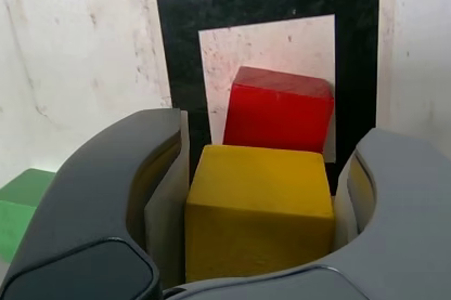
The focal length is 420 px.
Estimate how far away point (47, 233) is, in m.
0.08
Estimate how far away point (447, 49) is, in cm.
17.9
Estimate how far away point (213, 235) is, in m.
0.12
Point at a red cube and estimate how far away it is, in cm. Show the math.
Location: (278, 109)
Opposite edges: (229, 104), (329, 120)
Span in pixels = √((329 - 229)² + (120 - 104)²) = 101 px
True span ≈ 3.9 cm
Distance = focal length × true span / span in pixels = 420 × 3.9 / 101 = 16.2 cm
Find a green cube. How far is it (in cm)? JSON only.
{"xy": [15, 201], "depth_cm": 21.8}
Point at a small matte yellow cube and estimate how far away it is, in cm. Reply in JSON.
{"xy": [236, 229], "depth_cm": 11.2}
